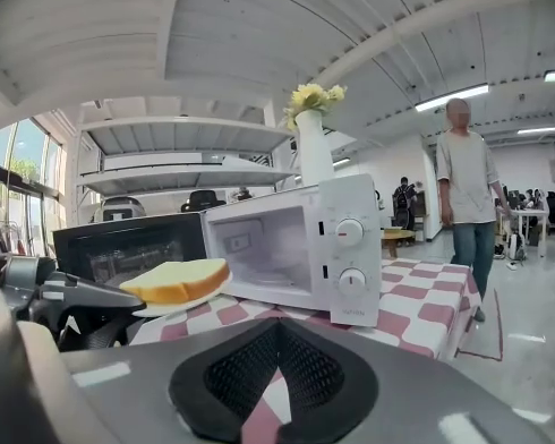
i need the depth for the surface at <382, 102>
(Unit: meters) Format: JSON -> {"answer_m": 2.47}
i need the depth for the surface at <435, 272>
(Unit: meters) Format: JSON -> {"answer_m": 0.38}
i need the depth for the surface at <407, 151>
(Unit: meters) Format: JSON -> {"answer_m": 3.58}
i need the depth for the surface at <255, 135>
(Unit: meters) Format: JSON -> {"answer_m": 1.64}
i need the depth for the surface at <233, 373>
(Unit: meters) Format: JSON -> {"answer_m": 0.06}
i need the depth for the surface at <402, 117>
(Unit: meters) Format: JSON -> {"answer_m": 2.83}
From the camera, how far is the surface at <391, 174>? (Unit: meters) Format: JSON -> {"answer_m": 3.92}
